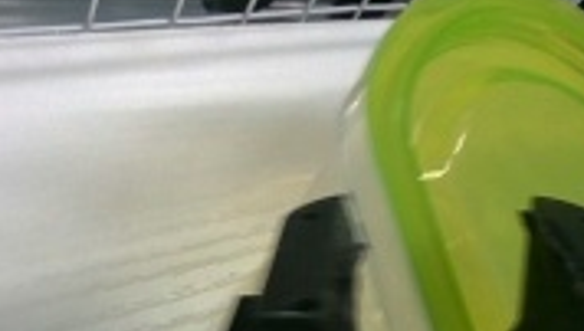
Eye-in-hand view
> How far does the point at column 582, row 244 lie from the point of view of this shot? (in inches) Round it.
4 inches from the camera.
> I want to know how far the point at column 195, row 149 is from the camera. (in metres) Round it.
I'd say 0.19 metres.
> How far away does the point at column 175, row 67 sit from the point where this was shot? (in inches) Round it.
I'd estimate 8 inches.
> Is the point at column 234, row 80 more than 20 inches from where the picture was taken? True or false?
false
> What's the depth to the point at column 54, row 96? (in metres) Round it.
0.18 metres.
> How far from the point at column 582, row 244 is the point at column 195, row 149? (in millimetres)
Looks like 118 millimetres.
